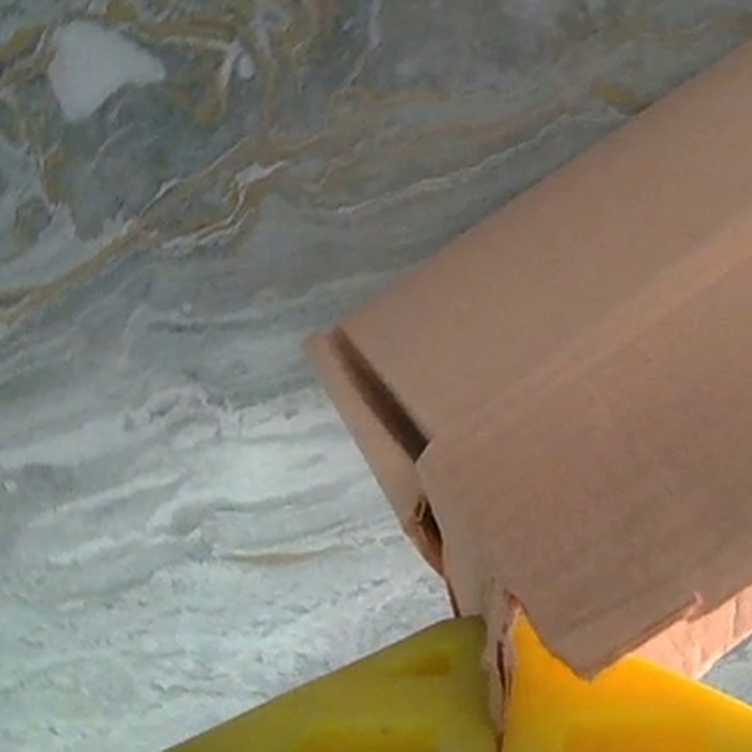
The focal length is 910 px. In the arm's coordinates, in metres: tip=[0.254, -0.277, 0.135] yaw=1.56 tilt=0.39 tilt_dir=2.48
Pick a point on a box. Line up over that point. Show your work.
Box: at (688, 372)
Where the gripper would land: (366, 412)
Error right in the picture ~ 0.020 m
Error up in the picture ~ 0.030 m
Picture right, in the arm's axes = (cos(yaw), sin(yaw)) = (cos(1.56), sin(1.56)) = (0.011, 1.000)
Picture up, in the arm's axes = (-sin(yaw), cos(yaw)) = (-1.000, 0.011)
Move = error right * picture right + error up * picture up = 0.020 * (0.011, 1.000) + 0.030 * (-1.000, 0.011) = (-0.030, 0.020) m
Target = tip + move = (0.254, -0.277) + (-0.030, 0.020) = (0.224, -0.257) m
Length of the move = sqrt((-0.030)**2 + 0.020**2) = 0.036 m
Lined up before the move (within 0.02 m)? 0.036 >= 0.02, so no
